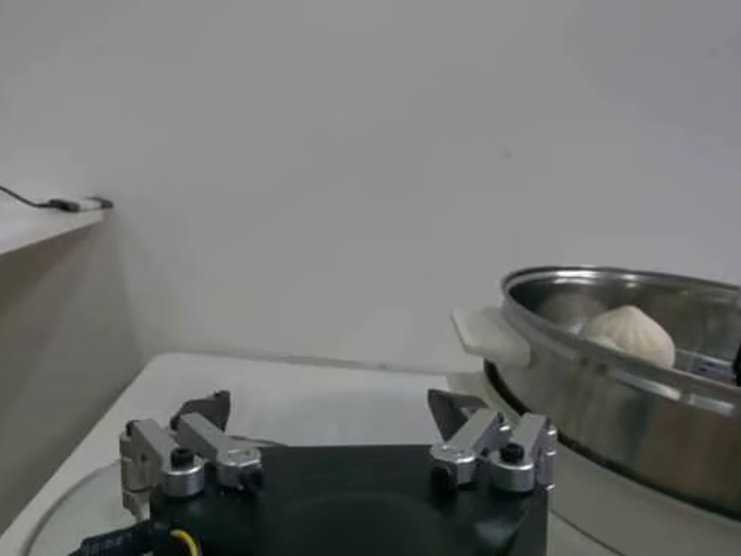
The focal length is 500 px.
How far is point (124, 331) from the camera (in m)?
0.806
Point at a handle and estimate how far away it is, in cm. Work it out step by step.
Location: (490, 340)
Opposite edges: (458, 336), (519, 336)
Apparent size = 519 − 458 = 61 px
Physical size ≈ 4.3 cm
Depth = focal length × physical size ÷ apparent size = 500 × 4.3 ÷ 61 = 35.2 cm
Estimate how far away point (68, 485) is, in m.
0.470
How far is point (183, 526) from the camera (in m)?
0.138
